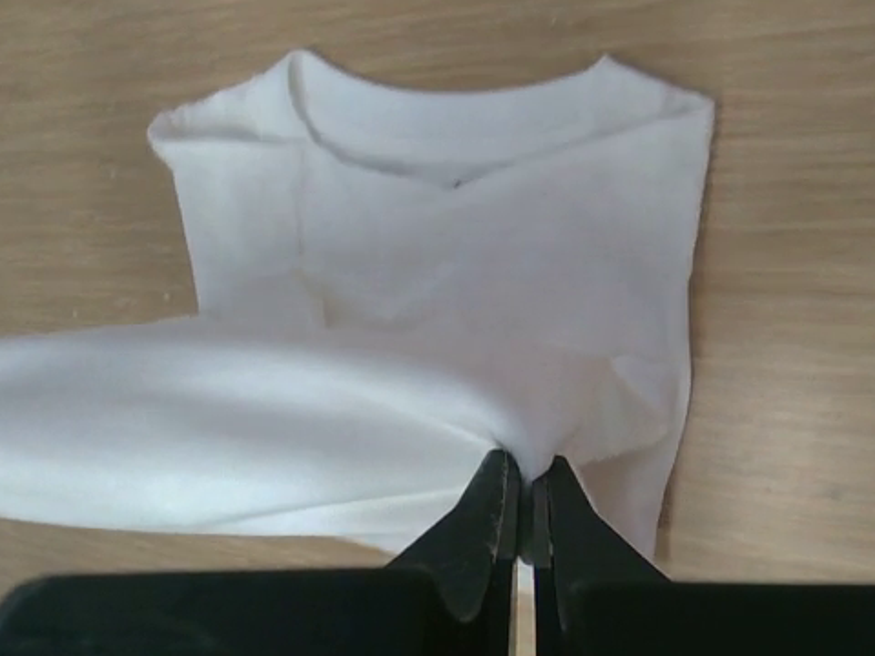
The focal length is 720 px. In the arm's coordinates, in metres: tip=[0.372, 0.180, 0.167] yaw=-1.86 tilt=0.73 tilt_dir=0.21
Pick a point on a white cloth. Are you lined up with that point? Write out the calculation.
White cloth: pixel (443, 277)
Where the gripper would land if lowered vertically: (684, 340)
Error right in the picture ≈ -0.107 m
Error up in the picture ≈ 0.019 m
Picture right, in the arm's axes = (cos(yaw), sin(yaw)) = (cos(-1.86), sin(-1.86)) = (-0.285, -0.958)
Picture up, in the arm's axes = (-sin(yaw), cos(yaw)) = (0.958, -0.285)
Move = error right · picture right + error up · picture up = -0.107 · (-0.285, -0.958) + 0.019 · (0.958, -0.285) = (0.049, 0.097) m
New position = tip + move = (0.372, 0.180) + (0.049, 0.097) = (0.421, 0.277) m
Distance to move = √(0.049² + 0.097²) = 0.109 m
Lined up (within 0.02 m)? 0.109 ≥ 0.02, so no
